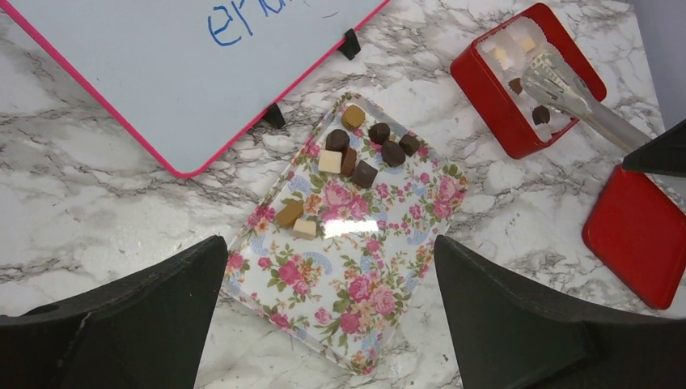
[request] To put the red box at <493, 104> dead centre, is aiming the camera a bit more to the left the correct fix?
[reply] no
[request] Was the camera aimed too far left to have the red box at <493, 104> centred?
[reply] yes
